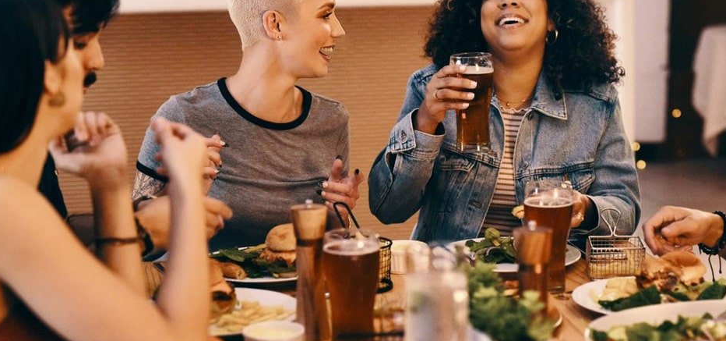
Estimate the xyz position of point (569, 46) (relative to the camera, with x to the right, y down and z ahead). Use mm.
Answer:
(562, -337, 2767)

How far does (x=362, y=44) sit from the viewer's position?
3997 mm

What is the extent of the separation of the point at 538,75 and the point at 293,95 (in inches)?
26.3

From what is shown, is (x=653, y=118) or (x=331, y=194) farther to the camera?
(x=653, y=118)

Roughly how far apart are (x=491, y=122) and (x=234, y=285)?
38.6 inches

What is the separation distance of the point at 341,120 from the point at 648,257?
1.09 metres

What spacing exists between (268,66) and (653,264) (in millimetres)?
1205

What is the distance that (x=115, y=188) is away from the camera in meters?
1.70

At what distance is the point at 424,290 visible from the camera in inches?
52.5

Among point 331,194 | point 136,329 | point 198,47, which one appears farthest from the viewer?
point 198,47

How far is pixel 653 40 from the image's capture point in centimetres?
669

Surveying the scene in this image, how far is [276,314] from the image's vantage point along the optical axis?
6.00 feet

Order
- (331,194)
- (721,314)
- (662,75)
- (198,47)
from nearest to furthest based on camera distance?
1. (721,314)
2. (331,194)
3. (198,47)
4. (662,75)

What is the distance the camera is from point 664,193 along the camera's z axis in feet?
19.6

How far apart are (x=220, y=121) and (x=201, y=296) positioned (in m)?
1.28

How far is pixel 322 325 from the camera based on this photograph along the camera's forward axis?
176 centimetres

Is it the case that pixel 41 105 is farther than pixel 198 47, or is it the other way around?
pixel 198 47

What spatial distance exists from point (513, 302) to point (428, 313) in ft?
0.65

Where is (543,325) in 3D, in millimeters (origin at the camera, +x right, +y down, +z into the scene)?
(248, 213, 1403)

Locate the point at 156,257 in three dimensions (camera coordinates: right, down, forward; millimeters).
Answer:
(-581, 246, 2918)

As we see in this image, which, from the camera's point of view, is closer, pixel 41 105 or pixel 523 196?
pixel 41 105

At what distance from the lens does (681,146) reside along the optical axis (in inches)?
272

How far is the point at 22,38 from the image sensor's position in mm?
1418
